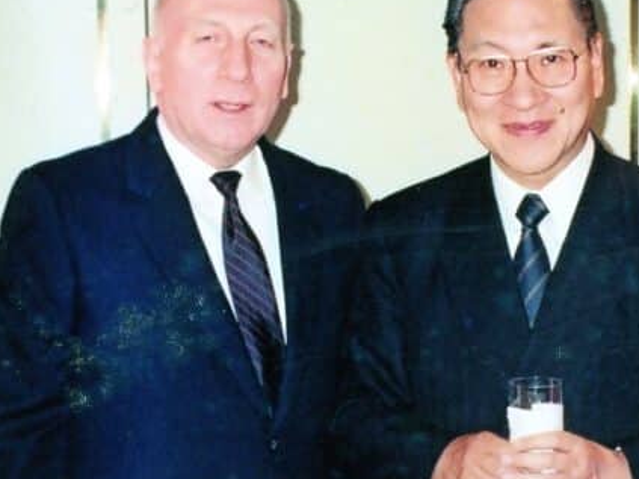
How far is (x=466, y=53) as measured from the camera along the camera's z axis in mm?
1782

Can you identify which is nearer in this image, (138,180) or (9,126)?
(138,180)

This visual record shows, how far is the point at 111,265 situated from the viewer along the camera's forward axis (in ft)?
5.88

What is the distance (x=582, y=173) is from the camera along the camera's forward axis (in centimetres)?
181

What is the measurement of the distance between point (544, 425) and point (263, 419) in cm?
42

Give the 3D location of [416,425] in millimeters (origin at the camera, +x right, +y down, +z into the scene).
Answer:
(134, 257, 1746)

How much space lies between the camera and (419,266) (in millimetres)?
1795

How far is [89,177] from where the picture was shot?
6.00ft

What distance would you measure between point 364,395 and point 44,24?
1051 millimetres

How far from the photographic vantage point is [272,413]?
1.82 metres

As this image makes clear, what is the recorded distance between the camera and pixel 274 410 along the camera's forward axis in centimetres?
182

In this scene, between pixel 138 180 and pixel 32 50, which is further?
pixel 32 50

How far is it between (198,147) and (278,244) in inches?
7.2

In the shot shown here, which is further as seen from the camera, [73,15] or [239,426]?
[73,15]

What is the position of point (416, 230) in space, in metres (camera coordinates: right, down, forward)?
(0.14, -0.01, 1.82)

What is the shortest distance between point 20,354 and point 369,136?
101 centimetres

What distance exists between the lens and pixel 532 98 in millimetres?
1739

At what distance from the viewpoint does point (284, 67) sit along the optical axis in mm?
1896

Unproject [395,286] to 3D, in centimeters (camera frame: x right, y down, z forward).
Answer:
(11, 7, 181)

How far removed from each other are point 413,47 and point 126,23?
561 millimetres

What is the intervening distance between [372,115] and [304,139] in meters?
0.14
